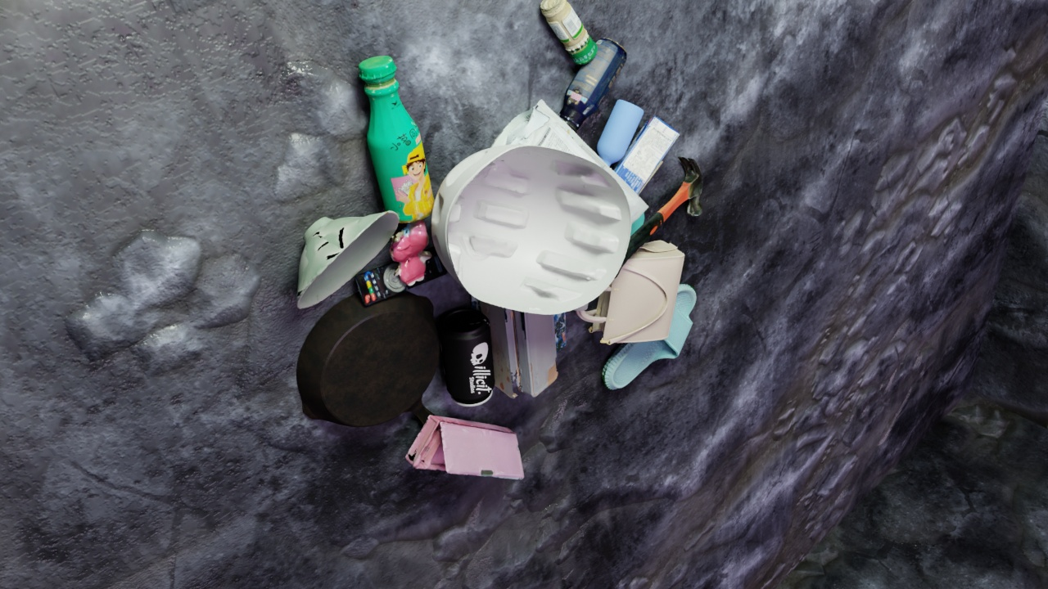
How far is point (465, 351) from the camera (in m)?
1.157
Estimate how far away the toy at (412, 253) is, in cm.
104.9
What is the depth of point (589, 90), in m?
1.108
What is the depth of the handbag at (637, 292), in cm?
137.9
